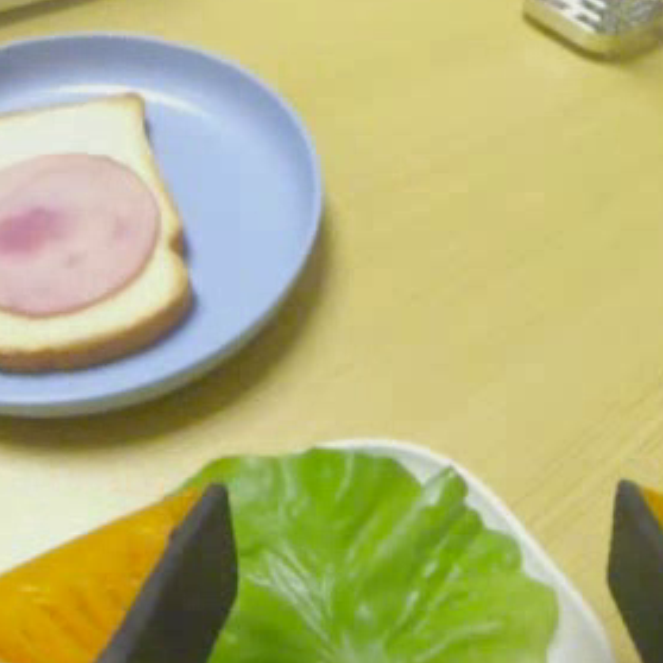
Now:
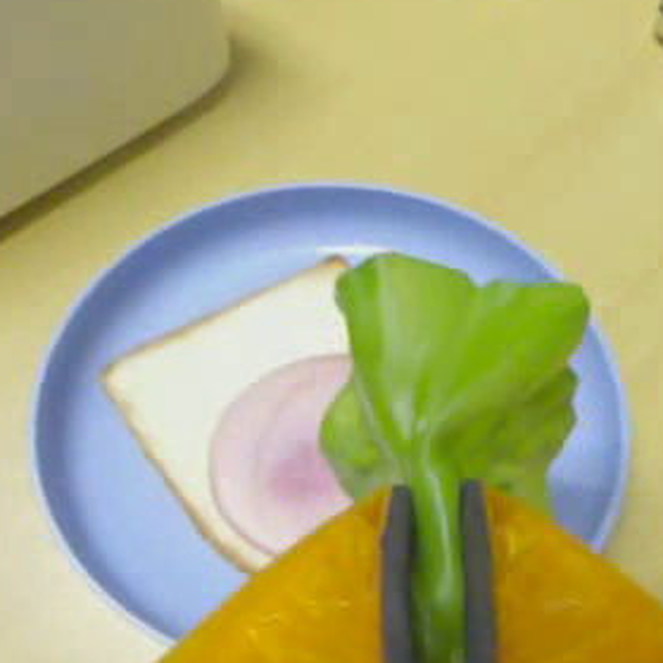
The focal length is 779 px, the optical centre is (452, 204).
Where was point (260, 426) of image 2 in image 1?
[7, 191]
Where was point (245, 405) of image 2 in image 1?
[5, 175]
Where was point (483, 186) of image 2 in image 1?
[298, 88]
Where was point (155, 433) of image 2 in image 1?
out of view
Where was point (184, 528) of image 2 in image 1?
out of view
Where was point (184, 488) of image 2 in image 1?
out of view
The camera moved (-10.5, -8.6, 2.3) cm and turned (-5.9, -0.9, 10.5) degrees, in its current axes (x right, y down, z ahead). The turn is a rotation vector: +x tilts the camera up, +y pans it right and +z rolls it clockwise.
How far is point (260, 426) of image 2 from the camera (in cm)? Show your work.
Match in image 1: (7, 191)
Lens distortion: too large to triangulate
Depth by eye ≈ 24.7 cm
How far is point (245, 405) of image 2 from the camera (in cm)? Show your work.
Match in image 1: (5, 175)
Lens distortion: too large to triangulate
Depth by eye ≈ 25.2 cm
